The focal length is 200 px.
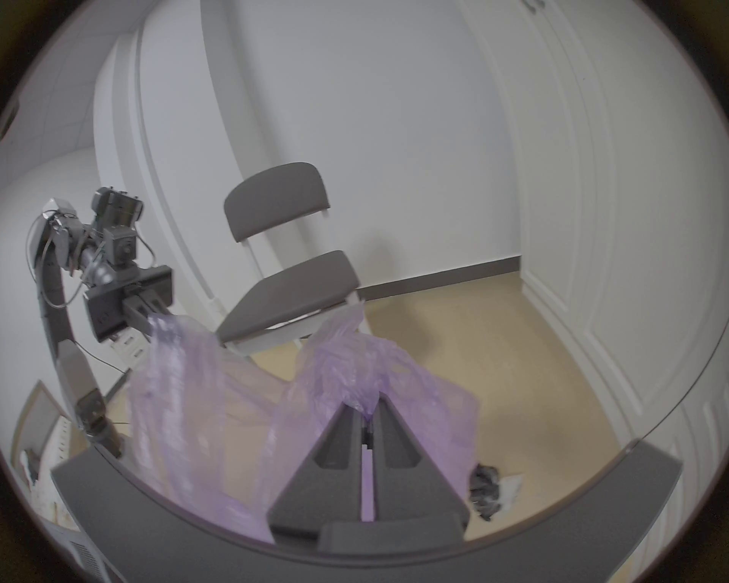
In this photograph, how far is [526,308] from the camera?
2.319ft

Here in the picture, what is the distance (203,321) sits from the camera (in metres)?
1.104

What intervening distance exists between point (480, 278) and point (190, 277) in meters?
1.764

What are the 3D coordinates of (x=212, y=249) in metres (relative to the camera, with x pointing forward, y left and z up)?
(0.884, 0.814, 0.230)

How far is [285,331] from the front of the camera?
0.425 metres

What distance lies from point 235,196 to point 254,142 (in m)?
0.419

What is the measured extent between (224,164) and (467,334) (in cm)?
124.7

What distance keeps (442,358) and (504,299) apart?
445 mm

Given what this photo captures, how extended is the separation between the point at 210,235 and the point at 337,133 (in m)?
0.815

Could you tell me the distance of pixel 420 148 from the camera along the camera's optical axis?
2.449ft

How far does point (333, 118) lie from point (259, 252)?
0.715 metres

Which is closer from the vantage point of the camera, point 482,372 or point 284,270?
point 482,372

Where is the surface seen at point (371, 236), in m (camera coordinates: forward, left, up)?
(0.995, -0.036, 0.288)

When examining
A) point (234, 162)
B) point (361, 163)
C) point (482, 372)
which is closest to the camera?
point (482, 372)

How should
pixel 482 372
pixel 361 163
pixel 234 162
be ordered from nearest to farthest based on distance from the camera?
pixel 482 372, pixel 234 162, pixel 361 163

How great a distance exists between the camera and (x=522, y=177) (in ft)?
1.763

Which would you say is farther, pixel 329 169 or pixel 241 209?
pixel 329 169

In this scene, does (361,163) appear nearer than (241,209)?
No

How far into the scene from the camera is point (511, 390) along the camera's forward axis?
470 millimetres

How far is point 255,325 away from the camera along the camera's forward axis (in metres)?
0.395

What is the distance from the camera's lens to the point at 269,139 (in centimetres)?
79.8

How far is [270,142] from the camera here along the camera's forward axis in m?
0.807

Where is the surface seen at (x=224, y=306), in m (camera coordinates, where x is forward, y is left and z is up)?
(1.090, 0.889, -0.094)
